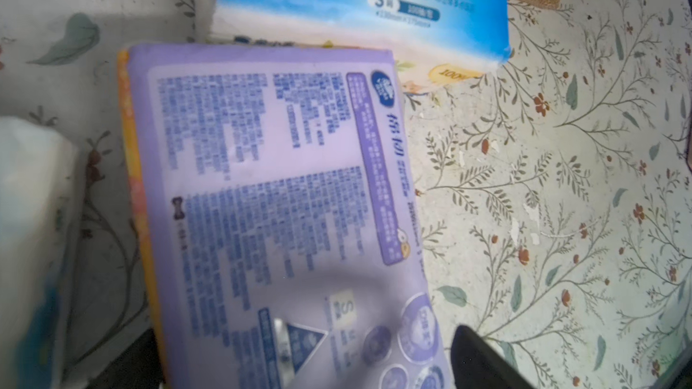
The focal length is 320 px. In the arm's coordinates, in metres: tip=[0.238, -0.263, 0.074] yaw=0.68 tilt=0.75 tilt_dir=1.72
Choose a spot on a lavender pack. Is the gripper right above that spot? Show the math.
Lavender pack: pixel (274, 194)
Going straight down, the gripper lands at: (306, 342)
Gap right in the image ~ -0.011 m
Gap up in the image ~ 0.040 m
Image right, in the arm's axes = (cos(yaw), sin(yaw)) = (cos(0.68), sin(0.68)) = (0.778, 0.629)
Image up, in the arm's axes = (-sin(yaw), cos(yaw)) = (-0.629, 0.778)
Move = gap right * image right + gap up * image up = -0.011 * (0.778, 0.629) + 0.040 * (-0.629, 0.778) = (-0.034, 0.024) m
Goal = tip + move = (0.238, -0.263) + (-0.034, 0.024) = (0.204, -0.239) m
Distance to move = sqrt((-0.034)**2 + 0.024**2) = 0.042 m
Lined up (within 0.02 m)? 0.042 >= 0.02, so no
